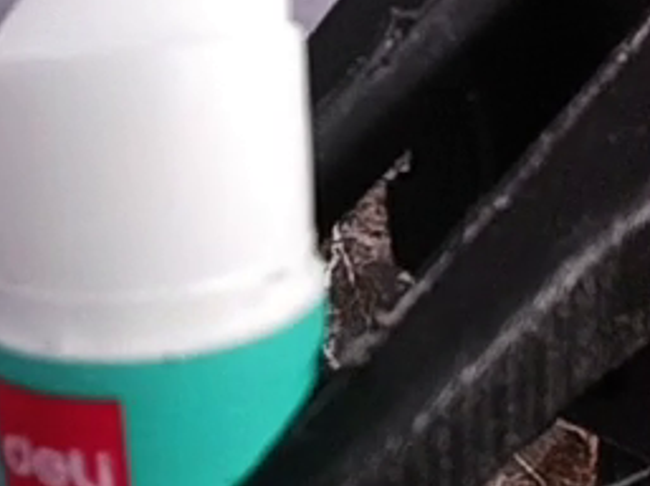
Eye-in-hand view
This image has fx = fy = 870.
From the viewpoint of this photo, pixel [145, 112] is 4.3 cm away.
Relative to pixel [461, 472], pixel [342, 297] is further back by 54.1 cm.
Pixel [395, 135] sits 8.7 cm from the camera.
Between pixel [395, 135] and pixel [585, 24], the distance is 2.7 cm.
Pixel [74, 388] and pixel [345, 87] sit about 4.6 cm from each other.
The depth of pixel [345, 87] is 8.2 cm.
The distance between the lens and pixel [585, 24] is 9.4 cm.
